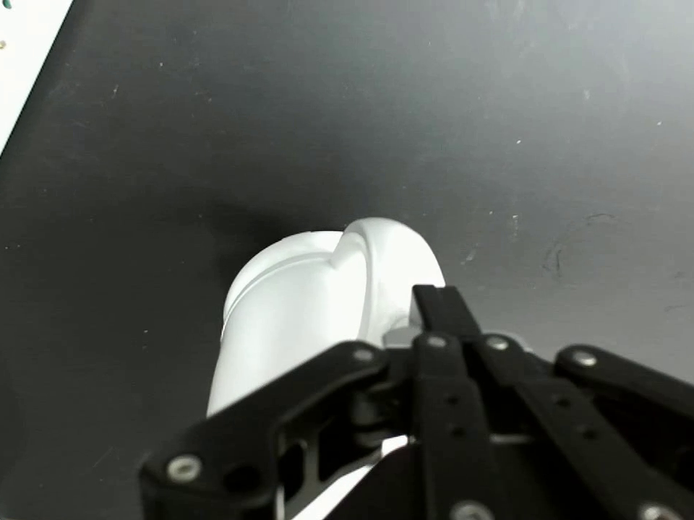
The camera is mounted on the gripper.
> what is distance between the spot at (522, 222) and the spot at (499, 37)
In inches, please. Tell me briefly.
About 4.6 inches, straight-line.
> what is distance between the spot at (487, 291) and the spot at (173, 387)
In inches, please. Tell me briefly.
About 9.3 inches, straight-line.
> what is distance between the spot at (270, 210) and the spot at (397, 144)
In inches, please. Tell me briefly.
About 3.4 inches, straight-line.
